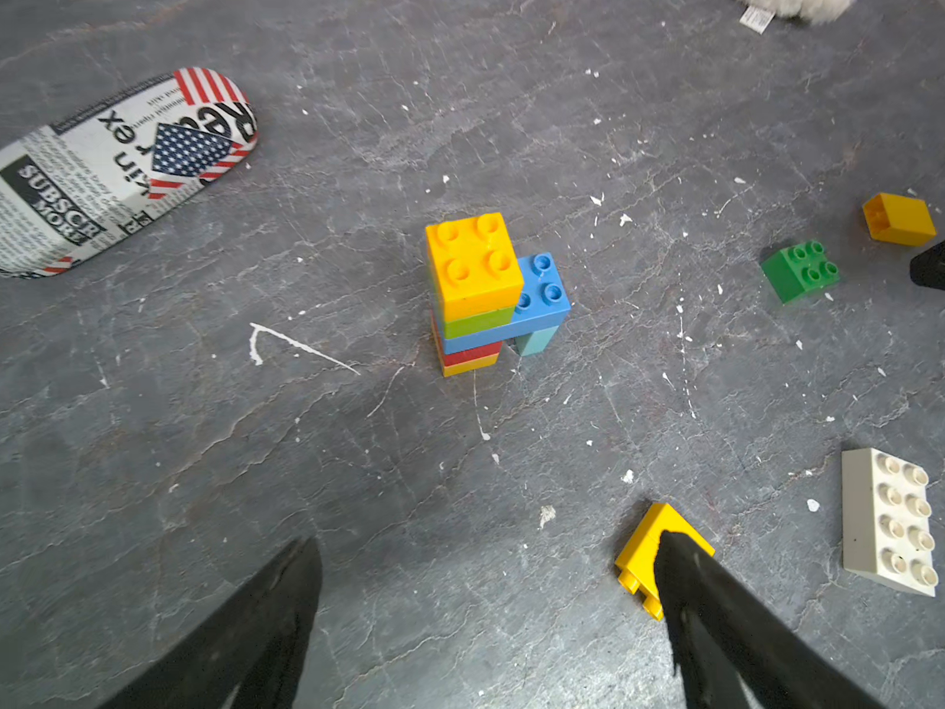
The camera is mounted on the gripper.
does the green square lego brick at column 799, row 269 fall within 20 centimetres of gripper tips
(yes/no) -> no
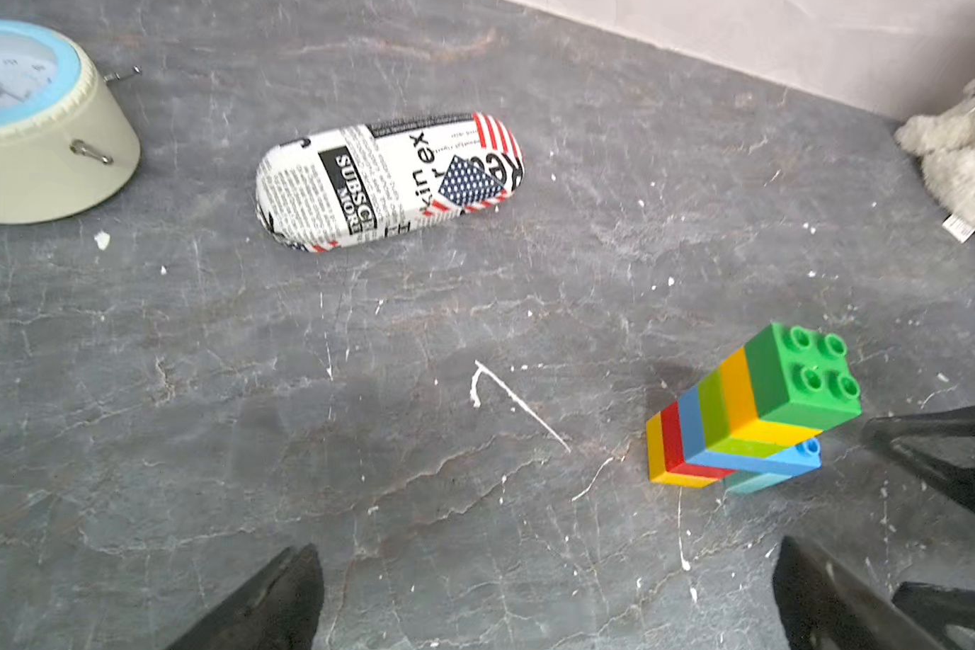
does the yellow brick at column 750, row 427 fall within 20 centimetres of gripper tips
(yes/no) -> yes
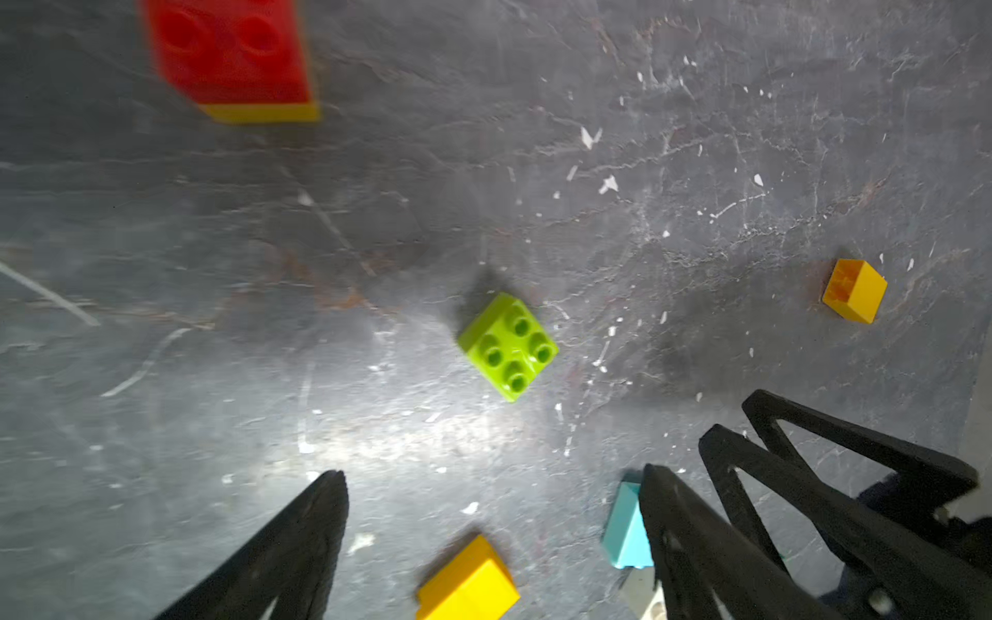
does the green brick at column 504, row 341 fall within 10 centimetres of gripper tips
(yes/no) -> yes
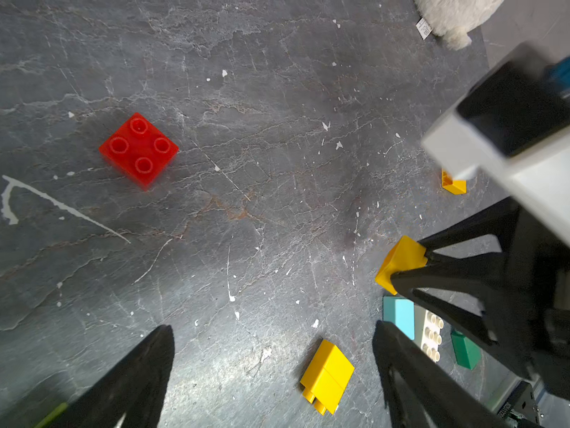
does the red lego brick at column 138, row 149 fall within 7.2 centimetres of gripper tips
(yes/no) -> no
